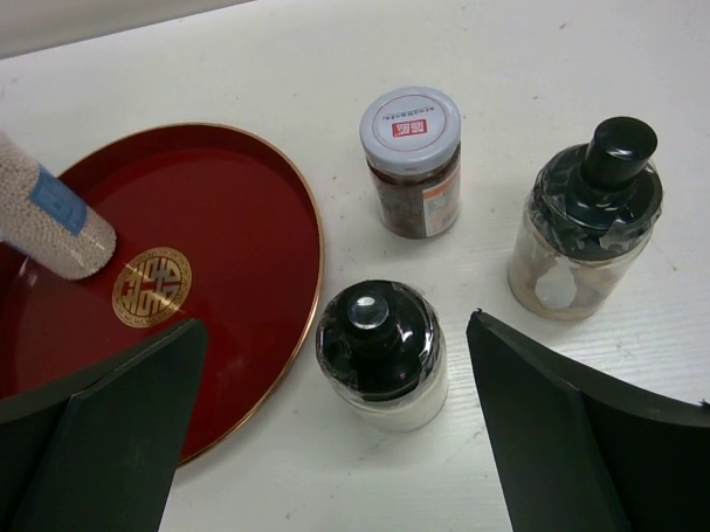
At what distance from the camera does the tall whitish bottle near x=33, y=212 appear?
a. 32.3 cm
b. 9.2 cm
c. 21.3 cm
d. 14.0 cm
a. 32.3 cm
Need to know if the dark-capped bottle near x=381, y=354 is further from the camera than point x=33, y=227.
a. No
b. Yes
a. No
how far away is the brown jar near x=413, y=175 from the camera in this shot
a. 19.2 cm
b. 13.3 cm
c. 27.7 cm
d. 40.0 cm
c. 27.7 cm
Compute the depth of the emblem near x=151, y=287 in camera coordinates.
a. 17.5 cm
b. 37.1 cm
b. 37.1 cm
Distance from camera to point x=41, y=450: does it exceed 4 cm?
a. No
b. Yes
b. Yes
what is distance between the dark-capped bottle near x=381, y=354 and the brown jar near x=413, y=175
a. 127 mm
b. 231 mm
a. 127 mm
